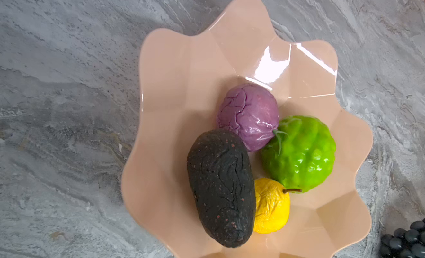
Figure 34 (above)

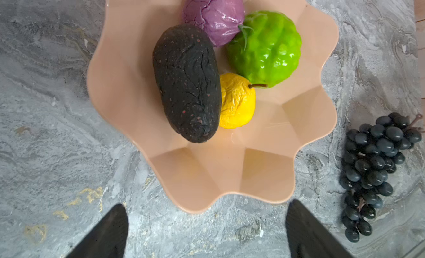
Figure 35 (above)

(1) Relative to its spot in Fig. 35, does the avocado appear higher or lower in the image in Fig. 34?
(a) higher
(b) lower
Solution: b
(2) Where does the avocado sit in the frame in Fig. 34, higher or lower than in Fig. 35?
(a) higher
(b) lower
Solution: b
